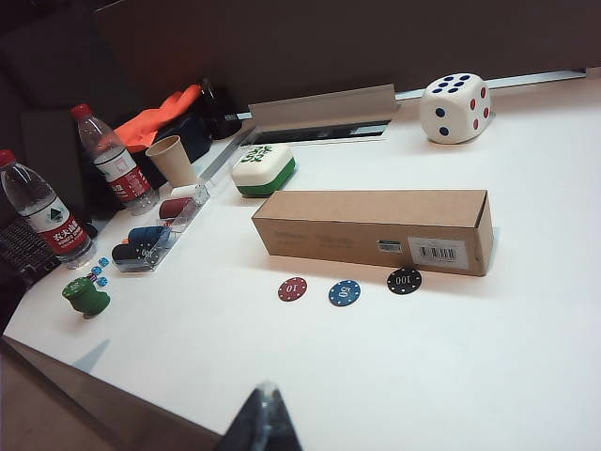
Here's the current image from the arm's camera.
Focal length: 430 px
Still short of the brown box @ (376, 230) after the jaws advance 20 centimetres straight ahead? yep
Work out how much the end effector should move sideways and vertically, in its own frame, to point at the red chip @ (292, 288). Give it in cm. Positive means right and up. -1.6, -26.9
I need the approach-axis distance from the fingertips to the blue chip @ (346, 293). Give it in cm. 32.2
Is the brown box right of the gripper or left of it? right
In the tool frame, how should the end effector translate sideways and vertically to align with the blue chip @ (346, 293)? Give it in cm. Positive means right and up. 4.9, -24.9
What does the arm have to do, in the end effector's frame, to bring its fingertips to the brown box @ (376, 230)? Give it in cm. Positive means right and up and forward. 8.1, -17.7, 34.7
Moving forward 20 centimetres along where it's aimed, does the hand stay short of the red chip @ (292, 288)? yep
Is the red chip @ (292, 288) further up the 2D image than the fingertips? yep
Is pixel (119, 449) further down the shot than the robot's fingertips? yep
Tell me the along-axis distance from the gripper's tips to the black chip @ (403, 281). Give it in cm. 31.8
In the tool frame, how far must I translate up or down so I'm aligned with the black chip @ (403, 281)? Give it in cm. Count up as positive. -22.6
